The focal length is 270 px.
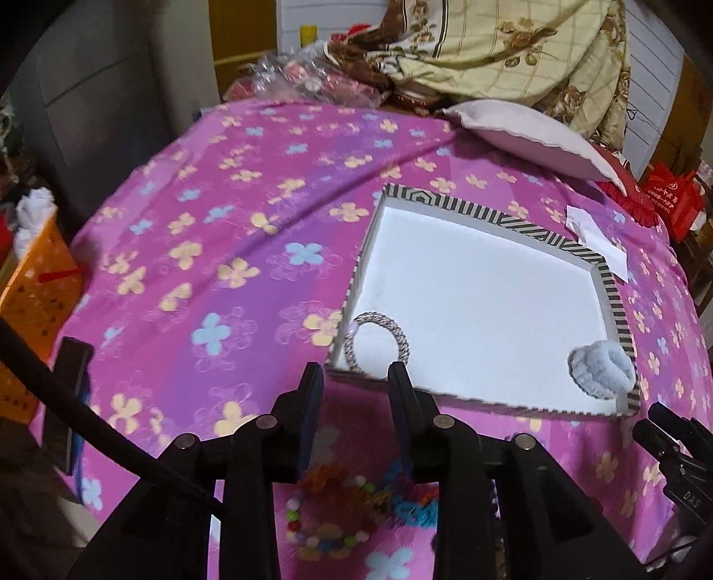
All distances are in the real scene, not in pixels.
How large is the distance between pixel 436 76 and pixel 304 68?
40.8 cm

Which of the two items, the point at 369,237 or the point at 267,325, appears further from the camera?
the point at 369,237

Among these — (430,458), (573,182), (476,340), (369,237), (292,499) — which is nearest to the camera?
(430,458)

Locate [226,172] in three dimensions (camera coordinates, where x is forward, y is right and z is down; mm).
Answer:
(383, -217, -211)

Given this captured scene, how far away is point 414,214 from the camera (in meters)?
0.33

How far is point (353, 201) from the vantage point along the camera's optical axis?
1.112 feet

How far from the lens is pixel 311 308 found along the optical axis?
0.25m

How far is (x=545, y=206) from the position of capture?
0.39 meters

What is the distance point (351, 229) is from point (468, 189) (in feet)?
0.70

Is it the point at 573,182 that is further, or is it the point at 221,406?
the point at 573,182

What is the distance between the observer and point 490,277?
0.28 m

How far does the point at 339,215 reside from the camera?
1.060 ft

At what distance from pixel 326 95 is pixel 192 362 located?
2.589ft

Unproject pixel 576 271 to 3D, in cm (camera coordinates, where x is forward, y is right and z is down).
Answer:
(29.6, 31.2, -3.9)

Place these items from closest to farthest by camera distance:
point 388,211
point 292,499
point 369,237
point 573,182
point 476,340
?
point 292,499, point 476,340, point 369,237, point 388,211, point 573,182

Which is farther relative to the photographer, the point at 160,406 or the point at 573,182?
the point at 573,182

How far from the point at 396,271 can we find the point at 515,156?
480 mm

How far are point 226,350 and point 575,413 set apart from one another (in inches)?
12.15

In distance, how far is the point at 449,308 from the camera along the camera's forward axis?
255 millimetres

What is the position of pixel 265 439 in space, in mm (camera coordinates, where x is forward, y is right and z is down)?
(69, -27, 41)

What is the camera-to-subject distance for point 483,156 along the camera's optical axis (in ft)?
1.49

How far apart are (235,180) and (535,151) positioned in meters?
0.55

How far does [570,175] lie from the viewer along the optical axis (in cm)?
43.0
